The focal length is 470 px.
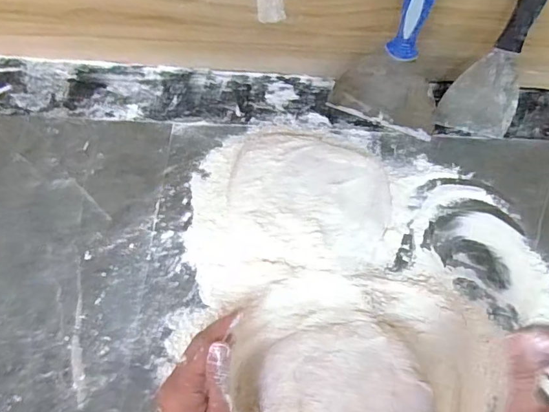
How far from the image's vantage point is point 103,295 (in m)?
0.553

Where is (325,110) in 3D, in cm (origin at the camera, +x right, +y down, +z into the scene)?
(7.2, -13.3, 65.3)

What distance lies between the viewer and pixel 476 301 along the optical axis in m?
0.537

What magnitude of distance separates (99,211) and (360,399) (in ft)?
1.218

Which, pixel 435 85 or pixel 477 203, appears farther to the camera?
pixel 435 85

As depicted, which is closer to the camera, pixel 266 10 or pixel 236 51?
pixel 266 10

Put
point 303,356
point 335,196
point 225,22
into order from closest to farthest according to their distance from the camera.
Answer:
1. point 303,356
2. point 335,196
3. point 225,22

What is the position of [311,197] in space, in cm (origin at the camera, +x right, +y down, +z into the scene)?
(4.3, -1.0, 54.8)

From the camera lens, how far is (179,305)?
0.548 meters

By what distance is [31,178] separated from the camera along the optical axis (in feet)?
1.989

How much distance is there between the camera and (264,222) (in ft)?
1.781

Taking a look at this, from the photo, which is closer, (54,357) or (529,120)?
(54,357)

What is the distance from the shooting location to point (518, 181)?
0.598 m

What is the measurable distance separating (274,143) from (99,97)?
0.266m

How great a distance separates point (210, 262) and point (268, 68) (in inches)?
11.97

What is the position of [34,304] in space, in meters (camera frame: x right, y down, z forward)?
(-0.262, 0.108, 0.542)

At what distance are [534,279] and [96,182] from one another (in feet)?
1.817

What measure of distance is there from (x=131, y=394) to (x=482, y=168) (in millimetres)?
503

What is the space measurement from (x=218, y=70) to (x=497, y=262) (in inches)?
17.97

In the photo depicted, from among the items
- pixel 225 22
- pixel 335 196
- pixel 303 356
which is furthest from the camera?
pixel 225 22

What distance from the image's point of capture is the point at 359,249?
0.529m

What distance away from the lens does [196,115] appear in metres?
0.654

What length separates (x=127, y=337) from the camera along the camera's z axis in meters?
0.533
